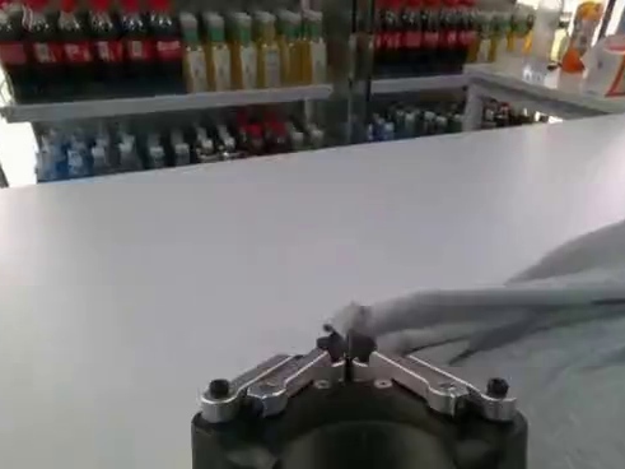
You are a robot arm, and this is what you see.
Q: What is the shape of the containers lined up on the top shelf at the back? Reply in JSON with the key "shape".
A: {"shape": "tall and roughly cylindrical, with narrow necks"}
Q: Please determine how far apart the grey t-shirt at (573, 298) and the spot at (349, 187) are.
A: Approx. 0.8 feet
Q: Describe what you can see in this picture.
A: My gripper is holding a piece of grey cloth over a white tabletop, with shelves of bottled drinks in the background.
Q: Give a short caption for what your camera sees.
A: Gripper pinching grey fabric
